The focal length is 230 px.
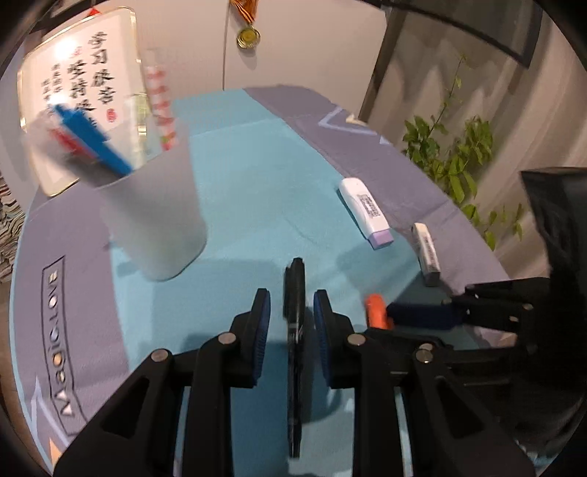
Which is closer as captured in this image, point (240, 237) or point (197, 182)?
point (240, 237)

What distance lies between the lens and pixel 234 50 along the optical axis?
0.423m

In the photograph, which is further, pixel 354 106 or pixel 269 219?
pixel 354 106

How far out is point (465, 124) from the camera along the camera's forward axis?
0.456 metres

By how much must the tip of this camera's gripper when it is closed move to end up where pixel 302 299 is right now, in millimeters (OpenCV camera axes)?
(5, 5, 13)

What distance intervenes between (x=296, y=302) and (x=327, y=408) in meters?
0.075

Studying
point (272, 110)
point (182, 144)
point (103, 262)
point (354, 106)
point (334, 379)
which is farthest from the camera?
point (354, 106)

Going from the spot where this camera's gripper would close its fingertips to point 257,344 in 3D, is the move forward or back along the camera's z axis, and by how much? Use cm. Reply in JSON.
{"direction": "back", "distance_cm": 5.0}

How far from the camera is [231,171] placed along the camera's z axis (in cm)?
22.4

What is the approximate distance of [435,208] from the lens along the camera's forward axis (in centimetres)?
24.6

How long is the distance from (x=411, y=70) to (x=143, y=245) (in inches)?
36.78

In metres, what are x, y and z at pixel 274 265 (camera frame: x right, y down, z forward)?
(-0.016, 0.019, 0.168)

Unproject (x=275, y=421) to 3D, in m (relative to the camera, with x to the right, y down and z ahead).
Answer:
(-0.012, 0.110, 0.103)

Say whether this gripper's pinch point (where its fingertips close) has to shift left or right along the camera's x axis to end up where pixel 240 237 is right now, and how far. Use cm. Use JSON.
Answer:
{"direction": "left", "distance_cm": 4.4}

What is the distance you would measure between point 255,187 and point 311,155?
91 millimetres

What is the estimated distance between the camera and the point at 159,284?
0.468ft

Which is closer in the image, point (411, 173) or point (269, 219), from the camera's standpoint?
point (269, 219)

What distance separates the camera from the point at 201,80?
17.90 inches

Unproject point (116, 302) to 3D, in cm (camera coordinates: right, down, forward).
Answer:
(-13.5, 4.8, 12.5)

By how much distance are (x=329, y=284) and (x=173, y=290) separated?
0.115 m

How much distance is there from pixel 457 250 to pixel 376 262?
12.2 cm

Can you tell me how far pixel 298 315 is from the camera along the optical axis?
136mm

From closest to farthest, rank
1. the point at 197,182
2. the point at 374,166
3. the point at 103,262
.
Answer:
1. the point at 103,262
2. the point at 197,182
3. the point at 374,166

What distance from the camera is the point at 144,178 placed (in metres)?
0.084

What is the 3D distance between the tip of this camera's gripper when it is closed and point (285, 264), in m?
0.043

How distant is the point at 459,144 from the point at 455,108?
0.478 ft

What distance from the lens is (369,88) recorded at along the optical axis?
0.706 metres
